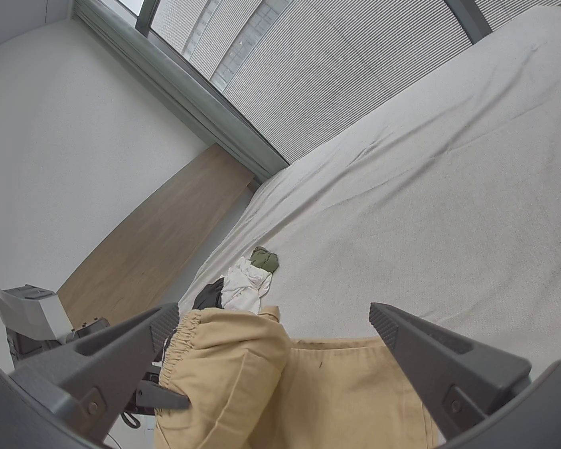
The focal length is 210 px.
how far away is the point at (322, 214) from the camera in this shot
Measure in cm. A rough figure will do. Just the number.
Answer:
56
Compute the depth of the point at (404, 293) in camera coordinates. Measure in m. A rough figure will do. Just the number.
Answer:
0.25
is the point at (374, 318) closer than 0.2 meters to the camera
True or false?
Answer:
True
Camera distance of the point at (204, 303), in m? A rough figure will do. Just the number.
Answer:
0.62
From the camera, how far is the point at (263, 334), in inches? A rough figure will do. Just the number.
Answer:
8
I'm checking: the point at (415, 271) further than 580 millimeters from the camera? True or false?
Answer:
False
